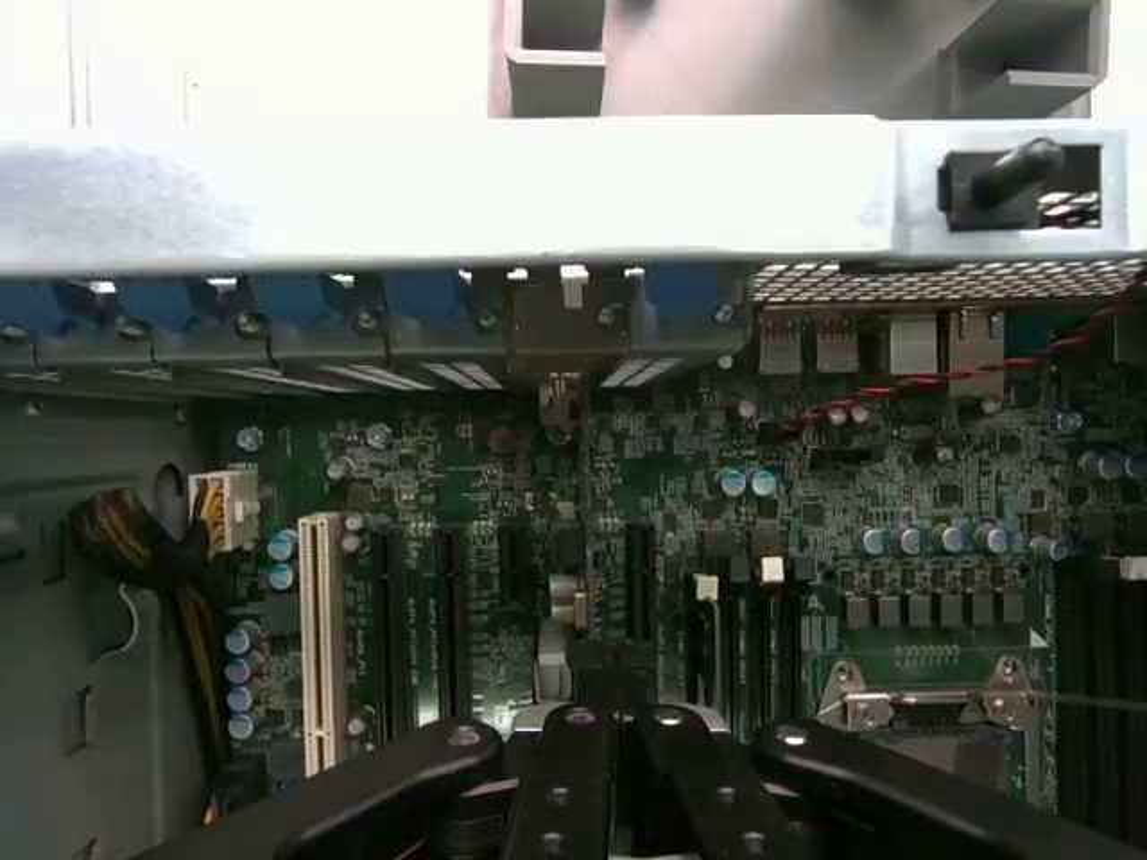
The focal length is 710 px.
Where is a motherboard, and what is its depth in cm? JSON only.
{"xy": [846, 568], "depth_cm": 23.2}
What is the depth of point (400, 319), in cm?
11.9
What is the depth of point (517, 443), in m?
0.230
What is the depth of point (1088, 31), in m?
0.211
